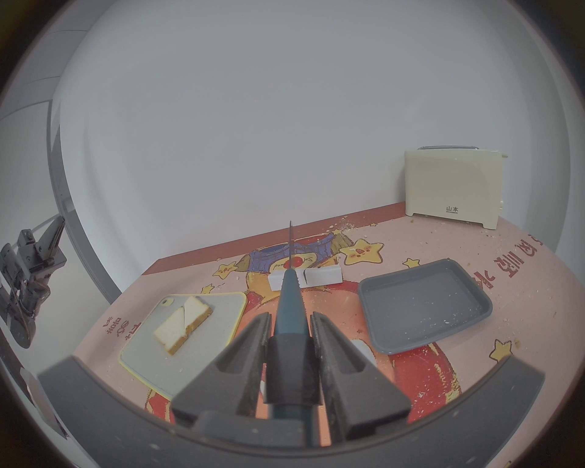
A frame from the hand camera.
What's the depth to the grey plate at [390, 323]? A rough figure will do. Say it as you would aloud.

Fourteen centimetres

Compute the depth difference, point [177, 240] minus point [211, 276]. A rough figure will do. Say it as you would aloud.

Nineteen centimetres

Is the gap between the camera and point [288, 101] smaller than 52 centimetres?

Yes

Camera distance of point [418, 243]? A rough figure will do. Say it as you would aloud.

Twenty-five centimetres

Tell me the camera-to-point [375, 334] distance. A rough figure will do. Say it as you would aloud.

Fourteen centimetres

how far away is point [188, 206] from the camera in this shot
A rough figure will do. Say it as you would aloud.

Forty-seven centimetres

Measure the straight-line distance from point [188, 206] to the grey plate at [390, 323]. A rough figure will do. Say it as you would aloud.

Sixty centimetres

